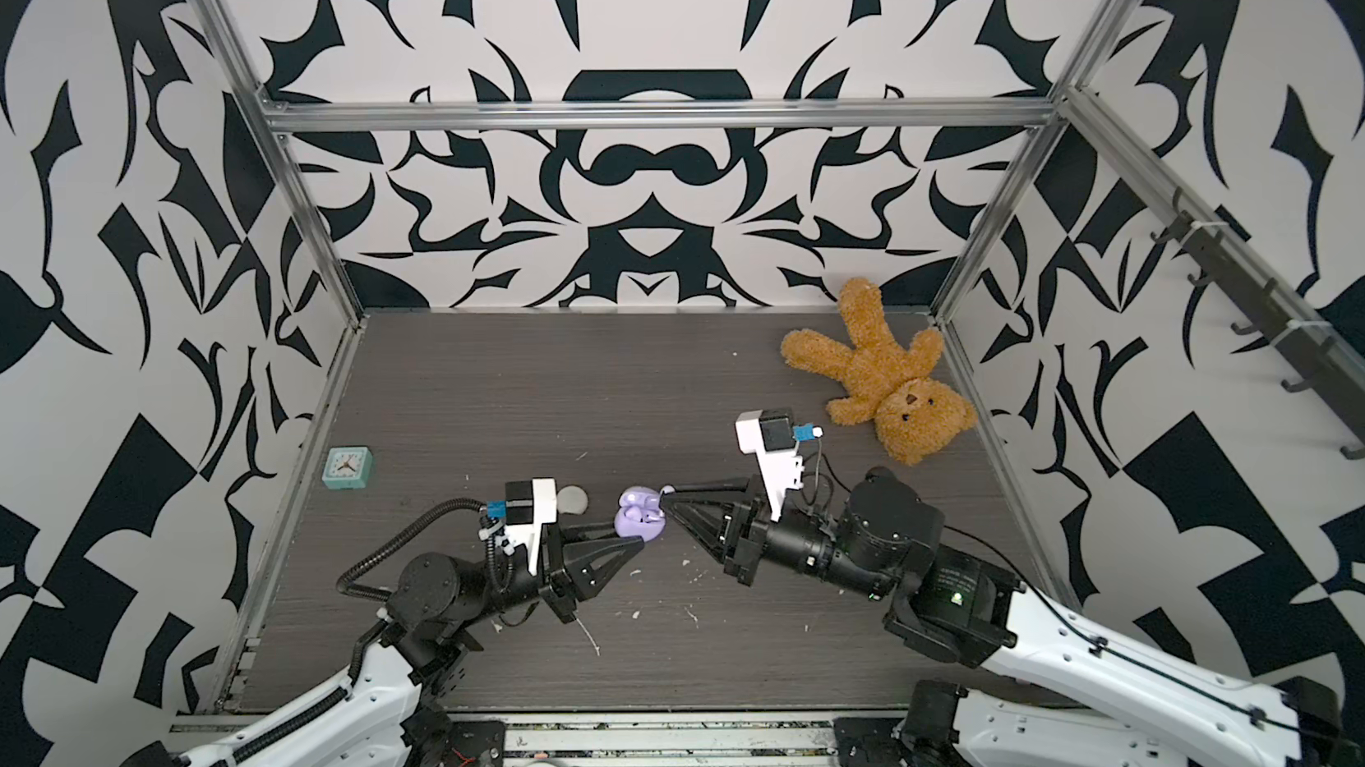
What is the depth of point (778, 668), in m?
0.825
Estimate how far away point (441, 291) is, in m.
1.259
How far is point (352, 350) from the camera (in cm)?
122.2
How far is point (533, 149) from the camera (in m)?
1.016
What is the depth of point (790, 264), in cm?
122.0
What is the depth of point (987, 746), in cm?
61.0
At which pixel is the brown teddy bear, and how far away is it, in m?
(918, 418), 0.981 m
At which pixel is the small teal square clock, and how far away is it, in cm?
(350, 466), 99.0 cm
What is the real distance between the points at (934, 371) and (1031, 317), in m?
0.180
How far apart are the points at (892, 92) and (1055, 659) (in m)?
0.820
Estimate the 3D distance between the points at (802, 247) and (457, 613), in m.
0.929
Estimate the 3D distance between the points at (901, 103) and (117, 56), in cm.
103.4
